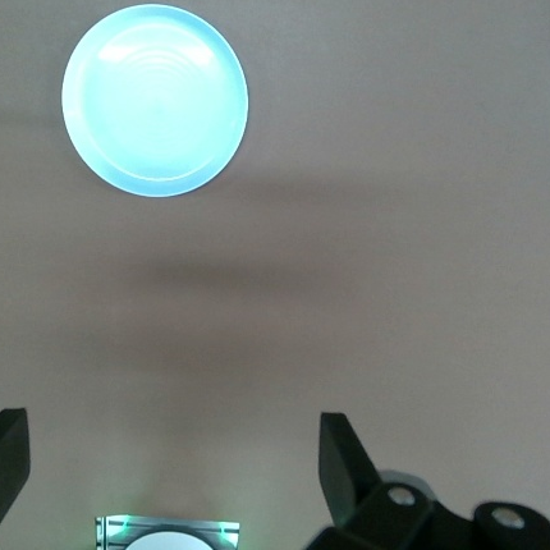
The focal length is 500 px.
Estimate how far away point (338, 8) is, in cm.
48.1
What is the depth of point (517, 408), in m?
0.61
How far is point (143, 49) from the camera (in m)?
0.49
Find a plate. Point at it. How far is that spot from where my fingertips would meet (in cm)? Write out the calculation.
Where the fingertips would meet: at (179, 425), depth ≈ 16.4 cm
Plate: at (155, 92), depth ≈ 50.4 cm
Ahead = object depth - fingertip depth = 50.4 - 16.4 = 34.0 cm
Right of the fingertips ≈ -4.7 cm
Down from the fingertips ≈ -21.5 cm
Distance = sqrt(ahead^2 + right^2 + down^2) = sqrt(34.0^2 + (-4.7)^2 + (-21.5)^2) = 40.5 cm
